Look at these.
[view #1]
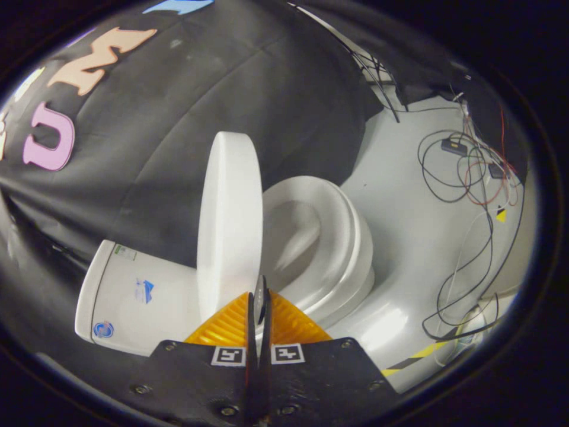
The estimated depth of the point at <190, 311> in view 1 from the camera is fifteen inches.
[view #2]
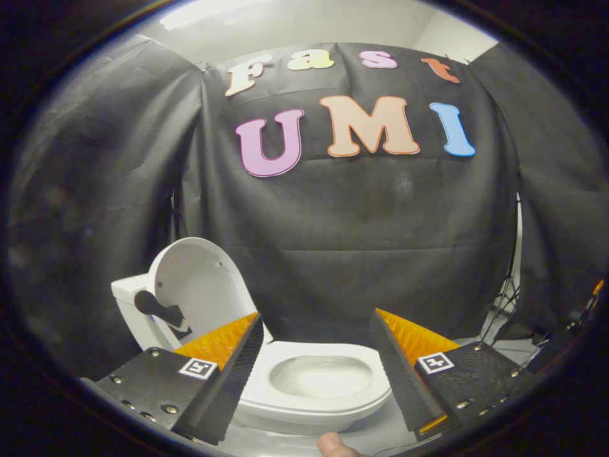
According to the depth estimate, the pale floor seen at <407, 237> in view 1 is twenty-three inches from the camera.
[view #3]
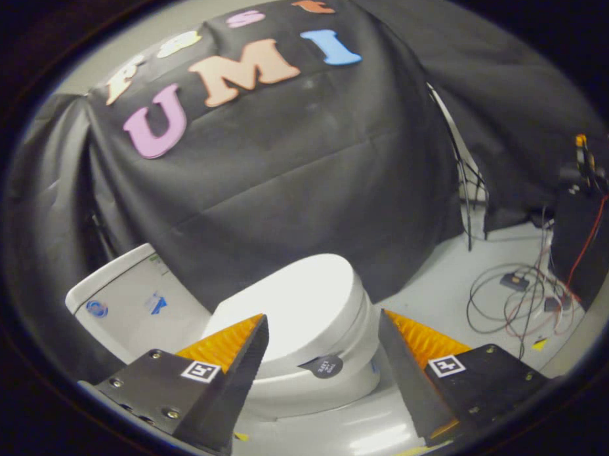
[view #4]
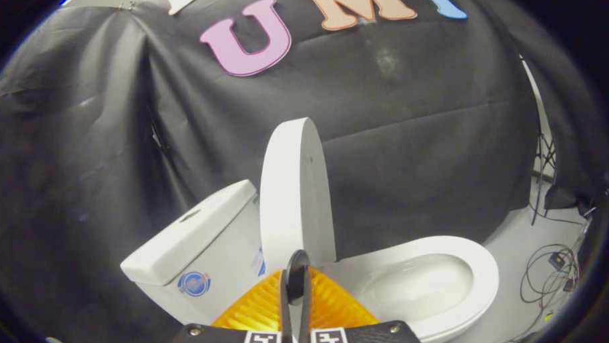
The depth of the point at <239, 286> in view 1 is five inches.
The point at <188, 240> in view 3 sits thirty inches from the camera.
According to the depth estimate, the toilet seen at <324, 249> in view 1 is twelve inches from the camera.
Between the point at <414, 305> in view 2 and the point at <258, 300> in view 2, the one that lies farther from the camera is the point at <258, 300> in view 2.
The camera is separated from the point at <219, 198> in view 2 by thirty-three inches.
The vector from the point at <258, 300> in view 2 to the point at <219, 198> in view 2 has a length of twenty-one inches.
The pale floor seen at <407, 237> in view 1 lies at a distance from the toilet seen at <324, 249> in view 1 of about eighteen inches.
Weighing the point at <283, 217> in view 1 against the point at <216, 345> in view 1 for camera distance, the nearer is the point at <216, 345> in view 1.
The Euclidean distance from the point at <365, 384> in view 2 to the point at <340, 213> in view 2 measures twenty-five inches.
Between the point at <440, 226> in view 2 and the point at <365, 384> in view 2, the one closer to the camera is the point at <365, 384> in view 2.
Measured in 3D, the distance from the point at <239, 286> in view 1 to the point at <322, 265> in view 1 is seven inches.
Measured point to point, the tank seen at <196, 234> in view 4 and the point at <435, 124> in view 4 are twenty-eight inches apart.
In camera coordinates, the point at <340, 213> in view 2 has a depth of thirty inches.
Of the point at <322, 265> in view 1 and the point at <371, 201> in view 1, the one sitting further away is the point at <371, 201> in view 1.
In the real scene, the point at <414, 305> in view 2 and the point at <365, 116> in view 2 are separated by thirty-five inches, point to point.
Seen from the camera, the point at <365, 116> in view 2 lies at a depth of twenty-seven inches.
